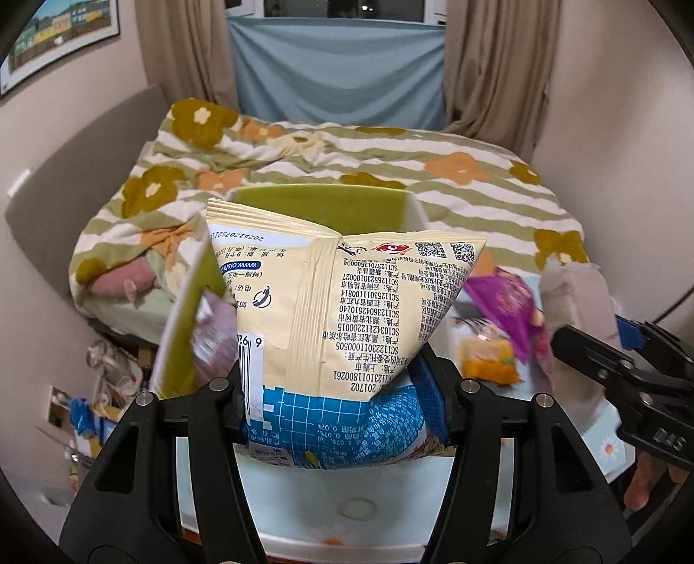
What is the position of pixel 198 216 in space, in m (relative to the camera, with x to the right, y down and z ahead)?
(-0.421, -0.145, 0.680)

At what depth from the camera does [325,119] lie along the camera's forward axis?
1.375 meters

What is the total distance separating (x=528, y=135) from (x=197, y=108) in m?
1.630

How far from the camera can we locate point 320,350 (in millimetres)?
69

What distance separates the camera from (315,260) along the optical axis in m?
0.080

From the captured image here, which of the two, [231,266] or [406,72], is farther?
[406,72]

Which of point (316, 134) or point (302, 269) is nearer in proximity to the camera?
point (302, 269)

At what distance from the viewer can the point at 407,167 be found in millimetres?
925

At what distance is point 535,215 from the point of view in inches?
30.33

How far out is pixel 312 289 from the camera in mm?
76

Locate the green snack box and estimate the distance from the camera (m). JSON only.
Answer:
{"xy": [321, 203], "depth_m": 0.353}

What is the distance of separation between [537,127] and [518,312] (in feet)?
4.568

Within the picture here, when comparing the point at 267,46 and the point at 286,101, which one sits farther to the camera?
the point at 286,101

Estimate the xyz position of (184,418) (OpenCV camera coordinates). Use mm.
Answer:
(-48, 46, 60)

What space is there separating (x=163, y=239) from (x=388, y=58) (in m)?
1.323

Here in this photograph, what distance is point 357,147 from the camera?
98.8cm

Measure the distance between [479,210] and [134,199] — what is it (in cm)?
119.5

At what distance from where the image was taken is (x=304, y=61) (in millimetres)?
1091
